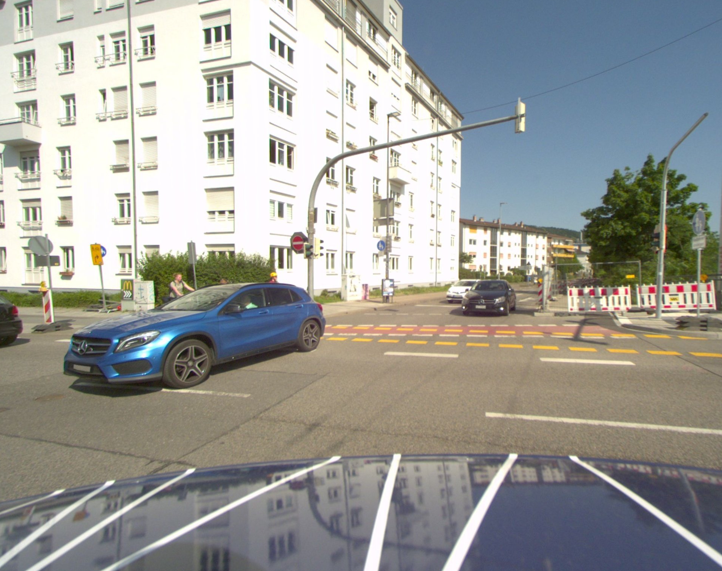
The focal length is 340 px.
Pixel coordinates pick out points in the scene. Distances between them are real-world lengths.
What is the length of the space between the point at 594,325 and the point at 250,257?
1433cm

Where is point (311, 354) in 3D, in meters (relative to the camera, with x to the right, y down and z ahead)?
(-0.99, 1.48, 7.51)

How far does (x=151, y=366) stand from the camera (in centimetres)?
481

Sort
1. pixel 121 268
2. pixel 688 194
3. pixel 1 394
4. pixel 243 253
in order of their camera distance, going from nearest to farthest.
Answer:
pixel 1 394 < pixel 243 253 < pixel 121 268 < pixel 688 194

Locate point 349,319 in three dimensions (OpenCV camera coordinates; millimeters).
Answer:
(-378, 1351, 13662)

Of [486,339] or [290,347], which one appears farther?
[486,339]

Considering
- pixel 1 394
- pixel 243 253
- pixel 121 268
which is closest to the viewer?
pixel 1 394

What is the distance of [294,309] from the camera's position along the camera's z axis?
7.23m

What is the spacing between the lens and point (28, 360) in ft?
27.5

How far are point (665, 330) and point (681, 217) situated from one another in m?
19.3

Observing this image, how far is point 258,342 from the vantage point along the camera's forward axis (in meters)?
6.27

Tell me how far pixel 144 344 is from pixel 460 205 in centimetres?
3927

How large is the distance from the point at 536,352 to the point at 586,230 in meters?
26.7

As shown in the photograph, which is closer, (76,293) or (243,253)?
(243,253)

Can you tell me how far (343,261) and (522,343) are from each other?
15.5 meters

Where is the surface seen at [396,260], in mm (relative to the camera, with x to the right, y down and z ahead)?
(3152, -2029, 28450)

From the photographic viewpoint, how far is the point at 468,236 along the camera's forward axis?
73.4 metres

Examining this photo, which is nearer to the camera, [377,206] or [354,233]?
[377,206]

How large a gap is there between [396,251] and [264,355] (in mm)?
22514

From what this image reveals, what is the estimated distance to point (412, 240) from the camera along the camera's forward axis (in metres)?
29.0

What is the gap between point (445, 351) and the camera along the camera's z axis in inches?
305

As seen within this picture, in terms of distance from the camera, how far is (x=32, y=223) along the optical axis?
22.6 metres

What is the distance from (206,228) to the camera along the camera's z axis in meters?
18.4
